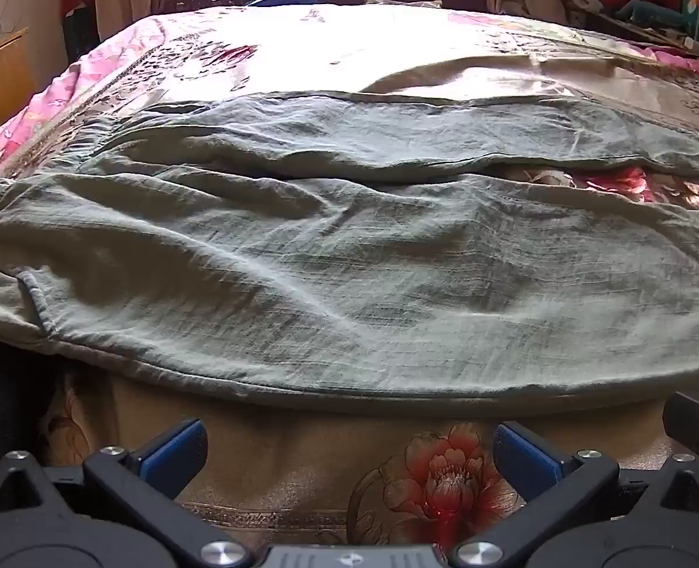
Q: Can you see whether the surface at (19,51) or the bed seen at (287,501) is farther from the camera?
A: The surface at (19,51).
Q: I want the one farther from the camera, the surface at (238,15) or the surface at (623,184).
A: The surface at (238,15).
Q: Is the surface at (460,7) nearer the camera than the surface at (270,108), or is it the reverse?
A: The surface at (270,108).
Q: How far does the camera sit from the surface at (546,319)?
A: Around 20.8 centimeters.
